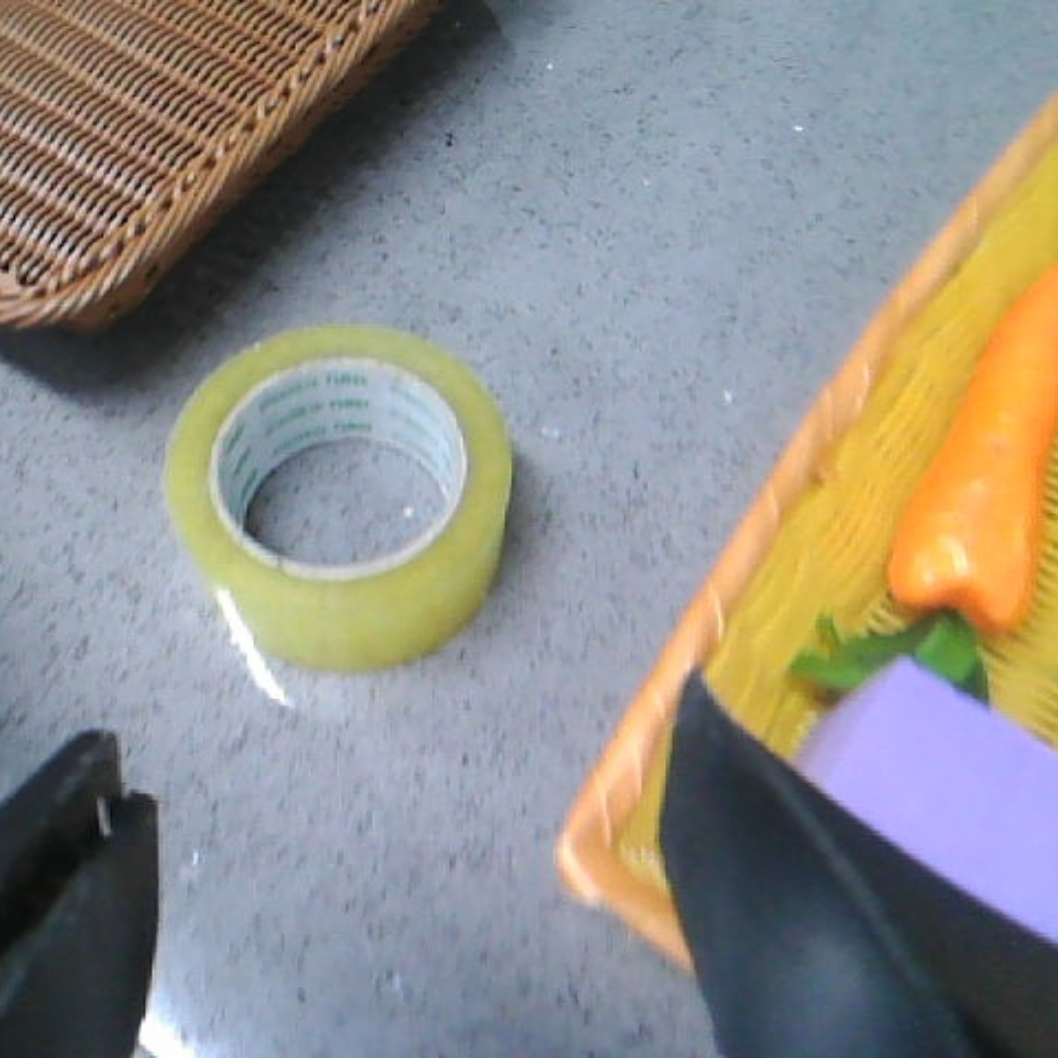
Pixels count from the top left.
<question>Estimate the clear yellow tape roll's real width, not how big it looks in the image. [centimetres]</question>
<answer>10.7</answer>
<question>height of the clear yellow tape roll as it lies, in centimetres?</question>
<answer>4.8</answer>
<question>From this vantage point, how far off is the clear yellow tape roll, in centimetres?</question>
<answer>36.8</answer>
